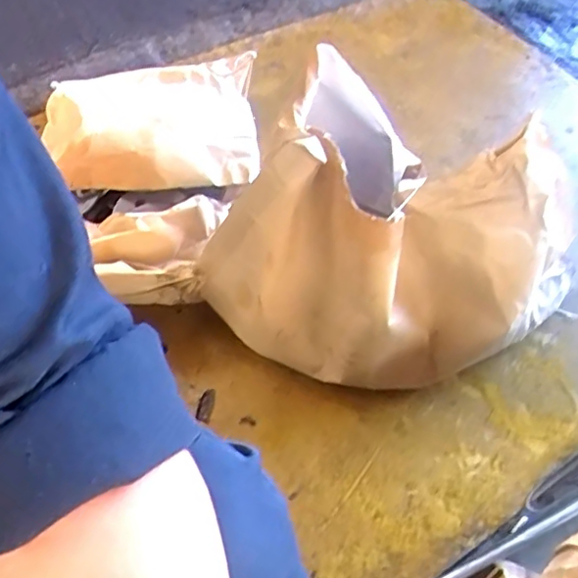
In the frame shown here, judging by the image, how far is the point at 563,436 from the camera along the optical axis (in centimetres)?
77.6

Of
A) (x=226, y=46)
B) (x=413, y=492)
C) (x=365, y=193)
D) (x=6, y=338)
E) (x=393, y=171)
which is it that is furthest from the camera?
(x=226, y=46)

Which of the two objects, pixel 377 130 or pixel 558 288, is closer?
pixel 377 130

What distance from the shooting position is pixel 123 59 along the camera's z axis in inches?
50.74

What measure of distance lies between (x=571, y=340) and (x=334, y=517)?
1.384ft

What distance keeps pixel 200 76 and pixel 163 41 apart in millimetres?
351

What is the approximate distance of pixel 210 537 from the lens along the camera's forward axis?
228mm

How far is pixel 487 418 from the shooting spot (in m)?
0.794

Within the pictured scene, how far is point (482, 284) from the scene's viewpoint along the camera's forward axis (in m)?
0.719

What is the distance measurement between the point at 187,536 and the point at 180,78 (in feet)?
3.295

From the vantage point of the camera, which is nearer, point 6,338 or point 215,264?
point 6,338

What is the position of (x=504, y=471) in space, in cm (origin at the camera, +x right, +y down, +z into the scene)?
(27.3, 23.2, 75.8)

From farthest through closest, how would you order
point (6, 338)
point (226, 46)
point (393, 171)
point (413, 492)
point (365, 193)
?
1. point (226, 46)
2. point (365, 193)
3. point (393, 171)
4. point (413, 492)
5. point (6, 338)

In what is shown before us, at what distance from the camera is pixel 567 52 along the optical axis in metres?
1.192

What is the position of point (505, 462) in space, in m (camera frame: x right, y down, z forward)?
(0.277, 0.223, 0.764)

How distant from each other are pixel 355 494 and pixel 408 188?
38.0 centimetres

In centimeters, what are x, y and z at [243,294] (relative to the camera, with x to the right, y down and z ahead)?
(-5.9, 0.7, 78.0)

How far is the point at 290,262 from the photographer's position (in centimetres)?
81.7

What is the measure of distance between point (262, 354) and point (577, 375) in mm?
431

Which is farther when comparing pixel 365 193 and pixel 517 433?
pixel 365 193

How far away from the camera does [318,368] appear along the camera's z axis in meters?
0.779

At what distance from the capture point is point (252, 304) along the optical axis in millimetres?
771

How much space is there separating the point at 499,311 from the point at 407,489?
0.247m
